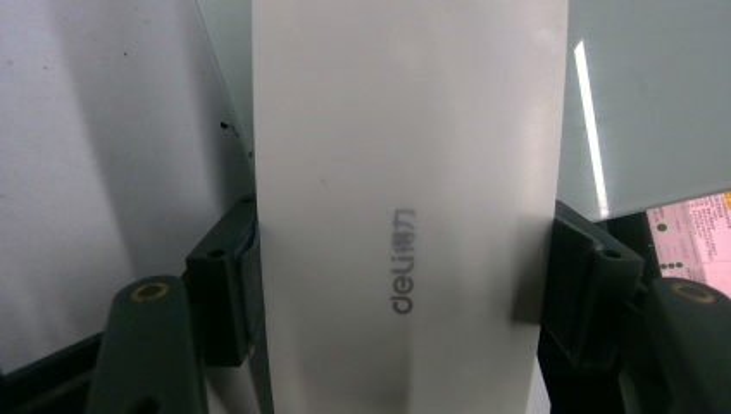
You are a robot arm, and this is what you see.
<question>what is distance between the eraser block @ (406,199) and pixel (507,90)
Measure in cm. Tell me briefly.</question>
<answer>I'd say 3.1 cm.</answer>
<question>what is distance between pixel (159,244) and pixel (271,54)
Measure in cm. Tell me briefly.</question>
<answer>I'd say 5.1 cm.</answer>
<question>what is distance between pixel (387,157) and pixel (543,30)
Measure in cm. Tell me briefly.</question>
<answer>I'd say 4.1 cm.</answer>
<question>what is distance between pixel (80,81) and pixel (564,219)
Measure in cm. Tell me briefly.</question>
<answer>I'd say 10.9 cm.</answer>
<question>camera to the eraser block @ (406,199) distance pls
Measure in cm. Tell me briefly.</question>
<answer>About 8.1 cm from the camera.</answer>
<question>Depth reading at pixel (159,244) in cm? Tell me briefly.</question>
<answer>It's 8.8 cm away.</answer>
